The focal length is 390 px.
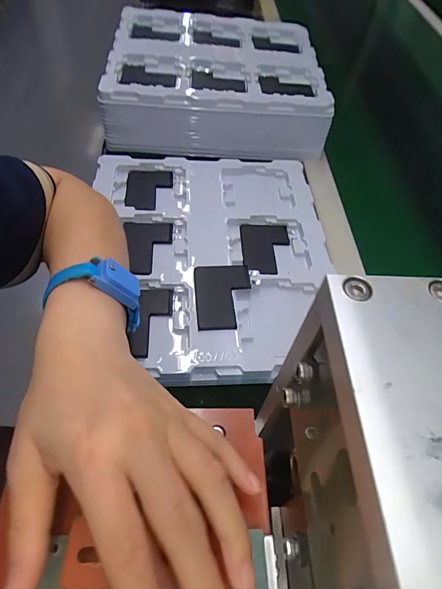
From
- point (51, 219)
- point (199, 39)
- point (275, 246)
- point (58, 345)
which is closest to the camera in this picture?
point (58, 345)

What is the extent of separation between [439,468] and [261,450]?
0.142 meters

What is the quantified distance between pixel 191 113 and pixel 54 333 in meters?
0.412

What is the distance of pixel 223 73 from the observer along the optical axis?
57.3 cm

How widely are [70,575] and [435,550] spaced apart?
16.2cm

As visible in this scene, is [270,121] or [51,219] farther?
[270,121]

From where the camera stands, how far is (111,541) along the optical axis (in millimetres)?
148

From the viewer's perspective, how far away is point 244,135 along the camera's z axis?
1.796 ft

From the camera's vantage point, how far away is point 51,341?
21.5 cm

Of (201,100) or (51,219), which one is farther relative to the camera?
(201,100)

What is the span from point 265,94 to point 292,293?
293 mm

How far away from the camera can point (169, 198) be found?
516 mm

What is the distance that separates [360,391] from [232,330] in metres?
0.268

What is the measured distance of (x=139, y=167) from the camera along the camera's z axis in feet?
1.705

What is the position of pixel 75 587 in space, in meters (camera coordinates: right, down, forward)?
(-0.065, 0.131, 0.172)

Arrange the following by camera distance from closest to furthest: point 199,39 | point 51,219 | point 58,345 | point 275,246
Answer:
point 58,345 < point 51,219 < point 275,246 < point 199,39

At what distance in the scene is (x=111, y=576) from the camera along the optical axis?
0.470 ft

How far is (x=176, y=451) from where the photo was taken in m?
0.175

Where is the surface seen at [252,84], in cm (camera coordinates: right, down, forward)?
(4.5, -30.1, 55.2)

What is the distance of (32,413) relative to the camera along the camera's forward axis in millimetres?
185

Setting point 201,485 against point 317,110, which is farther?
point 317,110

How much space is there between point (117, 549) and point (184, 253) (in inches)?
12.57

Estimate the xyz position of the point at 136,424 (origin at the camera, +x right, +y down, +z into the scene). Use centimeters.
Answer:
(-3.9, 5.9, 17.6)
